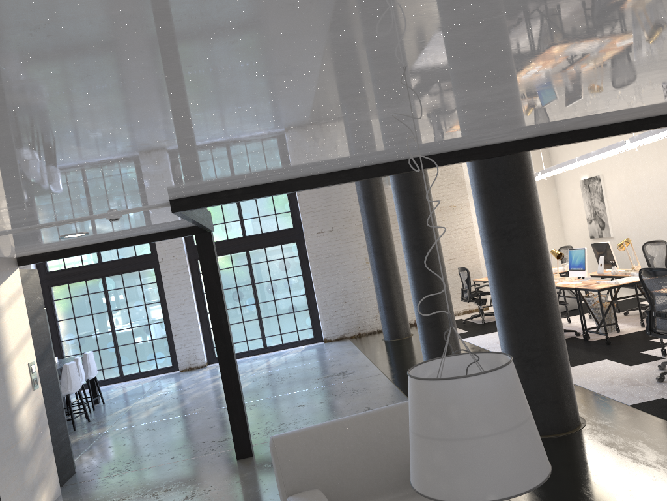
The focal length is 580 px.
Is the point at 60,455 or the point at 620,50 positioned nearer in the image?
the point at 620,50

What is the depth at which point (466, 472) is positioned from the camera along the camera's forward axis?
163cm

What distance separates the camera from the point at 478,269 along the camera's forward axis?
12.4m

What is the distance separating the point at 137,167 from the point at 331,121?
0.89 metres

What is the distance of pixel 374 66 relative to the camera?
1.76 meters

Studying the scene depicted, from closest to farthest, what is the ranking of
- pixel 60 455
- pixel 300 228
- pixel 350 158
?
pixel 350 158 < pixel 60 455 < pixel 300 228

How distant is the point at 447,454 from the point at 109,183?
2025mm

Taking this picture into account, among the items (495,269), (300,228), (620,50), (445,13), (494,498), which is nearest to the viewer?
(445,13)

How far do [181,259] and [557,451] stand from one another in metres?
9.03

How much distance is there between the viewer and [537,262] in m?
4.66

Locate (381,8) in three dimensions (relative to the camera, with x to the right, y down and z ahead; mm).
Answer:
(111, -581, 1340)

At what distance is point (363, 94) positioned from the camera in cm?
205

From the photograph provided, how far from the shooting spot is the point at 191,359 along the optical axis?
11.8 m

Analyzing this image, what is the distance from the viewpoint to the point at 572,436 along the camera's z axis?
179 inches

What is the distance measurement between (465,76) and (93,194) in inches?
77.3

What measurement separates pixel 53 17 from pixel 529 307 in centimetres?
423

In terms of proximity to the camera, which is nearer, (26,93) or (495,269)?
(26,93)

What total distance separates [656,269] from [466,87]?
4146mm

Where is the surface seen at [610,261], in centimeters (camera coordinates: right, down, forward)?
(405, 3, 844)

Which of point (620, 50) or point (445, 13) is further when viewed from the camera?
point (620, 50)

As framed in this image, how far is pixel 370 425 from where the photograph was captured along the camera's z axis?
11.1 ft

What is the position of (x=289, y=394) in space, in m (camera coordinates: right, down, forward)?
(-0.60, 1.85, 7.88)

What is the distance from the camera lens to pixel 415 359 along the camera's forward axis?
8699 millimetres
